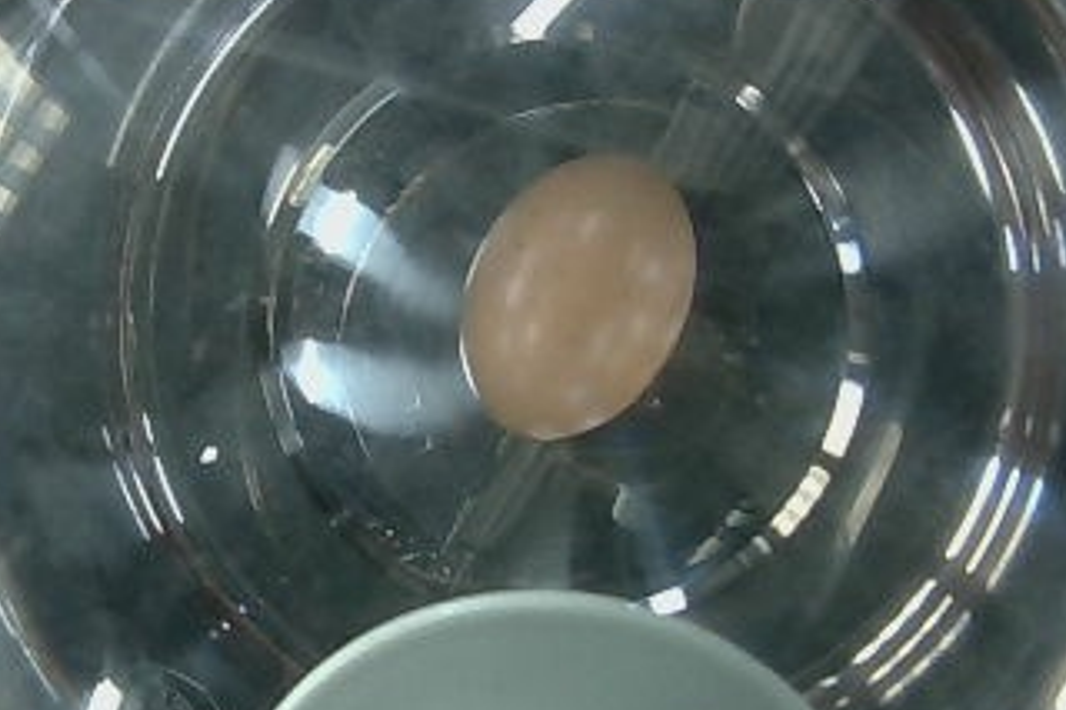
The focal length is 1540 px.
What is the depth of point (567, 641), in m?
0.15
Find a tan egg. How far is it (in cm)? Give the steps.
Location: (581, 285)
Endpoints: (484, 240), (670, 351)
Apparent size = √((670 - 484)² + (351 - 240)²) = 217 px
Real size ≈ 4.3 cm
Distance = focal length × real size / apparent size = 1540 × 4.3 / 217 = 30.5 cm
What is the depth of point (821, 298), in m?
0.29
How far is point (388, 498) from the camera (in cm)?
32.0
